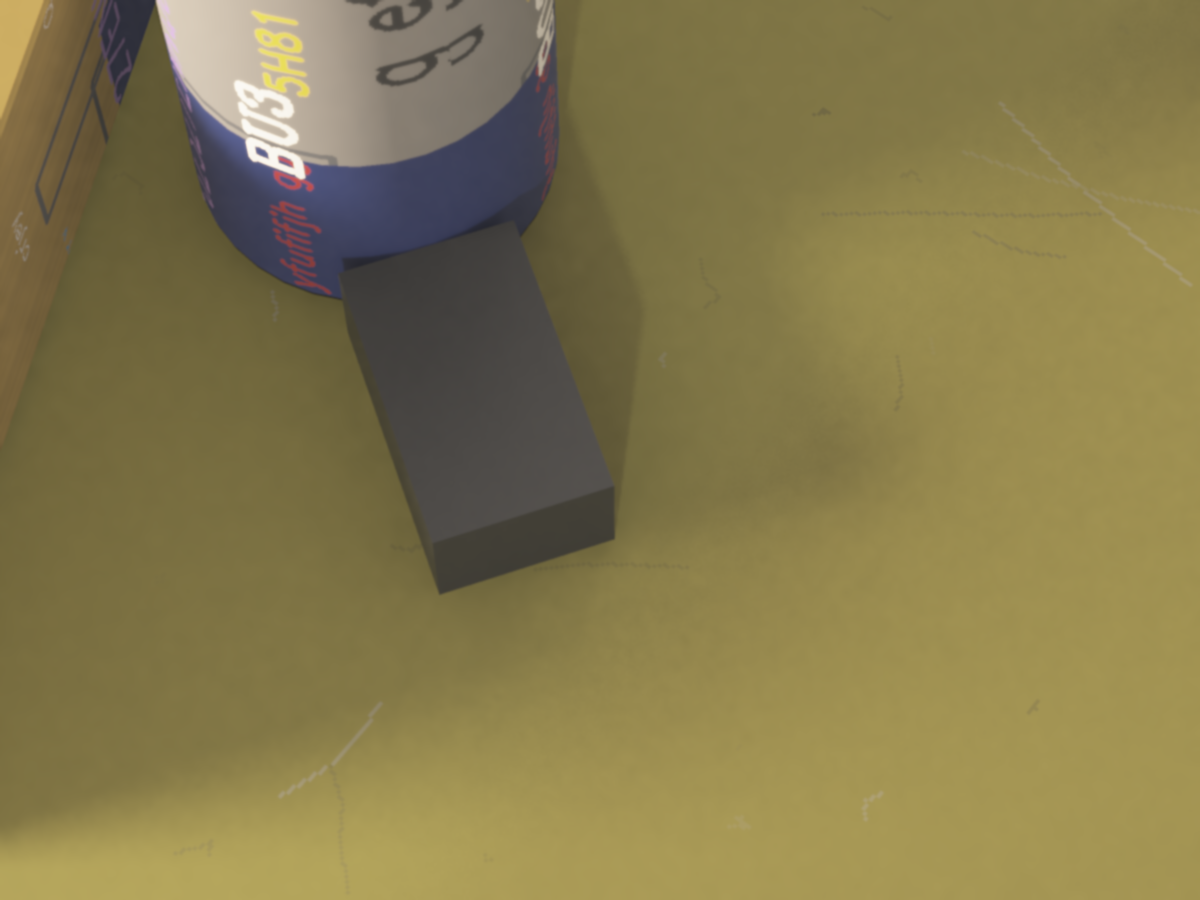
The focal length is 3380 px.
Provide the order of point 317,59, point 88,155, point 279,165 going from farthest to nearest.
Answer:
point 88,155
point 279,165
point 317,59

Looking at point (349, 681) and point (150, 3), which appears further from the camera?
point (150, 3)

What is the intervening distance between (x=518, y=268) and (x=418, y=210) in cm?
2.1

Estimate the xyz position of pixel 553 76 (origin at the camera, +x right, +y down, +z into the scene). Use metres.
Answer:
(-0.008, -0.064, 0.582)

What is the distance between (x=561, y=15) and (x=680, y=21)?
0.022 metres

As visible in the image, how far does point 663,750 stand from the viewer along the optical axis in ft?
1.859

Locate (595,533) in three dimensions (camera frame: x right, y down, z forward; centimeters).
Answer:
(-0.1, 1.4, 57.8)

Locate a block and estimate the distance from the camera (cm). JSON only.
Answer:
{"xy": [478, 407], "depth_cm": 56.9}

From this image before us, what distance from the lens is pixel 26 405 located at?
0.595 meters

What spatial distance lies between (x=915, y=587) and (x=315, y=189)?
12.3cm

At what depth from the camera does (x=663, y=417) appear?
1.945 feet

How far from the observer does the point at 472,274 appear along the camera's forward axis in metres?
0.580

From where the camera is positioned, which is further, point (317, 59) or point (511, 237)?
point (511, 237)

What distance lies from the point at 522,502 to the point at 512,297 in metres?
0.039

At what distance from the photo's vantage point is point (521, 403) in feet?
1.868

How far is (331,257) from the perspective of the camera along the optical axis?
58.4 cm

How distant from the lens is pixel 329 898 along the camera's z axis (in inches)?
21.90

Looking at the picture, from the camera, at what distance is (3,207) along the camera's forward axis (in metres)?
0.559
